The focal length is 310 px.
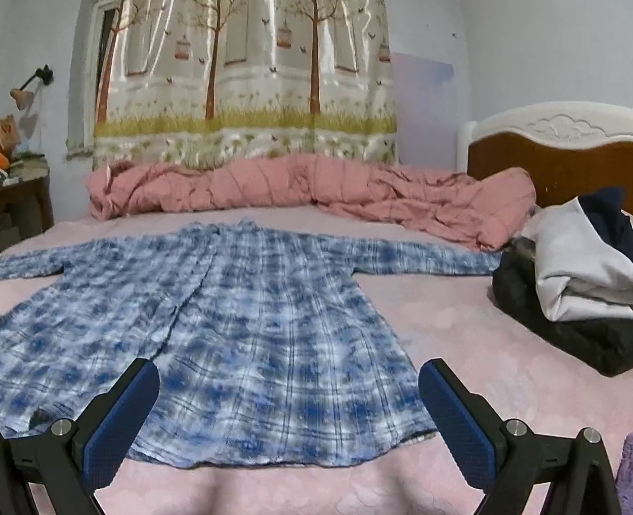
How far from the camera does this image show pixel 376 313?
386 mm

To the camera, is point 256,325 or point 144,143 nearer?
point 256,325

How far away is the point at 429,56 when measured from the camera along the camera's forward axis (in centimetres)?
136.1

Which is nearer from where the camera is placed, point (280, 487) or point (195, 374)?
point (280, 487)

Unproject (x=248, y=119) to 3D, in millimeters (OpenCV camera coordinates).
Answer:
(-285, -600, 1236)

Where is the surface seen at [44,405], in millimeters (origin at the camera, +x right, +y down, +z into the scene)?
(-241, 131, 173)

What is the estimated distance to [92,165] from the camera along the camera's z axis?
3.764 feet

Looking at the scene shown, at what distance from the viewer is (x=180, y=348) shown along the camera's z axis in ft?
0.944

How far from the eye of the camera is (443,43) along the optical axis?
1341 mm

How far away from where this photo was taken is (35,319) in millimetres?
304

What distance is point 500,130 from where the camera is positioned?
118.4 cm

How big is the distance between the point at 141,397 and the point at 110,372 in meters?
0.230

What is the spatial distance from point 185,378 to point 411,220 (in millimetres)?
810

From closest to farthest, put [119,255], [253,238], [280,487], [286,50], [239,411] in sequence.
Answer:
[280,487], [239,411], [119,255], [253,238], [286,50]

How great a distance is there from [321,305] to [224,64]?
1.323m

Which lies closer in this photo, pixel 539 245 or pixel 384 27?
pixel 539 245

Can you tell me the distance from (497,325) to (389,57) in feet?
4.795

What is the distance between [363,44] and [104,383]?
1.617m

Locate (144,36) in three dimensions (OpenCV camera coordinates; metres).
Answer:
(-0.782, -1.075, 1.035)

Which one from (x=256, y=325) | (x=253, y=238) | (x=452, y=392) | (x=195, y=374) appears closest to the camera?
(x=452, y=392)

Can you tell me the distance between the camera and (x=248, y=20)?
110.6 cm

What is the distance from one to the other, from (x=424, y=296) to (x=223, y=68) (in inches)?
52.94

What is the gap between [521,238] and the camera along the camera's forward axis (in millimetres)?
655
